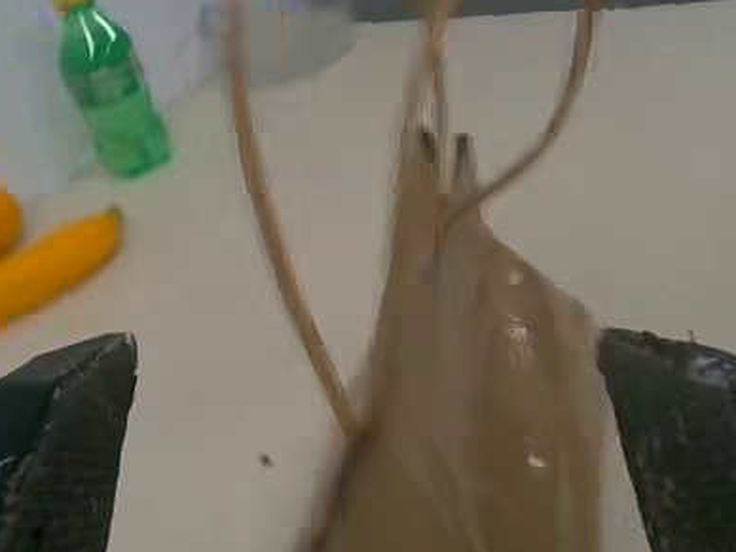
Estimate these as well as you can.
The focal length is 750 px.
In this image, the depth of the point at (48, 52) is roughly 62 centimetres.
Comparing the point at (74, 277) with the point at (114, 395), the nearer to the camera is the point at (114, 395).
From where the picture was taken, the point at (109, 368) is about 9 centimetres away.
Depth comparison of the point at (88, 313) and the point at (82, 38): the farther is the point at (82, 38).
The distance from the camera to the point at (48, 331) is 46 centimetres.
